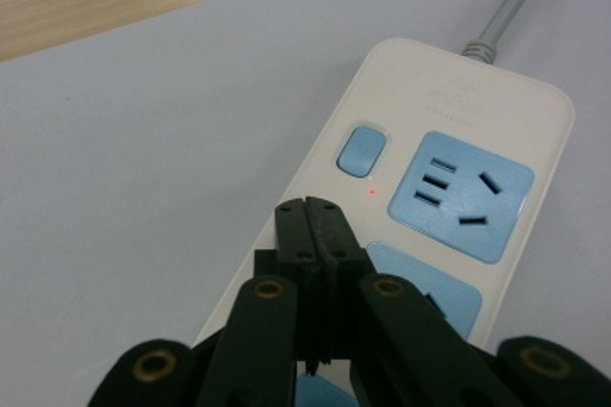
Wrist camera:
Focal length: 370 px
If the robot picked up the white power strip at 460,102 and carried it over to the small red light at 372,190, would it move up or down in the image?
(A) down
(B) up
(A) down
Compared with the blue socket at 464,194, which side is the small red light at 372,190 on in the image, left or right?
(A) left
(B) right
(A) left
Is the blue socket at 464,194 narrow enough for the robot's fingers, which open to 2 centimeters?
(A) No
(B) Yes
(A) No
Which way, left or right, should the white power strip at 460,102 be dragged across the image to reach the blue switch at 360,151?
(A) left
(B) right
(A) left
